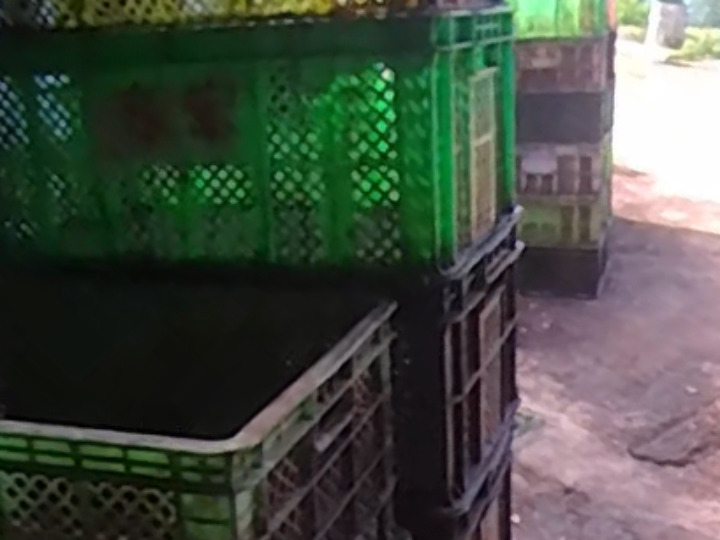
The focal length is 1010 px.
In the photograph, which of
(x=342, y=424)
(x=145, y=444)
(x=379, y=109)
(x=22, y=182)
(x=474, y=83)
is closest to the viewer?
(x=145, y=444)

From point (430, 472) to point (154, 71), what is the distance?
21.54 inches

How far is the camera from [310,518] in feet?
2.88

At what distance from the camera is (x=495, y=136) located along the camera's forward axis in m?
1.32

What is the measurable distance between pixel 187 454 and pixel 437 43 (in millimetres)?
525

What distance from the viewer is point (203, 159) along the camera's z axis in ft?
3.94

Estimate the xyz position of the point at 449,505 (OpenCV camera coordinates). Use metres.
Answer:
(0.101, 0.266, 1.146)

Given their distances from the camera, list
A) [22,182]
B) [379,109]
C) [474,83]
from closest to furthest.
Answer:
[379,109] < [474,83] < [22,182]

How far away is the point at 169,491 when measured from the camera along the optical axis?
0.77m

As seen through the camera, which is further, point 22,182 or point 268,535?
point 22,182

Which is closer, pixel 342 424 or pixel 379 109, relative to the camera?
pixel 342 424

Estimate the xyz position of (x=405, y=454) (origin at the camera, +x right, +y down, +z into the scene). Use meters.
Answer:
(0.051, 0.208, 1.141)

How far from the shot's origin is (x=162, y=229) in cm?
124.3

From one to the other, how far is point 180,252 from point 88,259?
0.358ft

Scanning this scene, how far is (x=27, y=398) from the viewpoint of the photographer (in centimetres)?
118.3

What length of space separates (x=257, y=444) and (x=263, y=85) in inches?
20.03

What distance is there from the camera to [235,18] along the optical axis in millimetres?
1153

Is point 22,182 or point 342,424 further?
point 22,182

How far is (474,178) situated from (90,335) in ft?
1.63

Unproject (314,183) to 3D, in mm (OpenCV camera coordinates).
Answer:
(-52, -97, 1139)

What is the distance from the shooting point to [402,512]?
45.00 inches

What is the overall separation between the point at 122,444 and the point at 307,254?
0.44 metres

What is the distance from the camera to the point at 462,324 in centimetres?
114.3
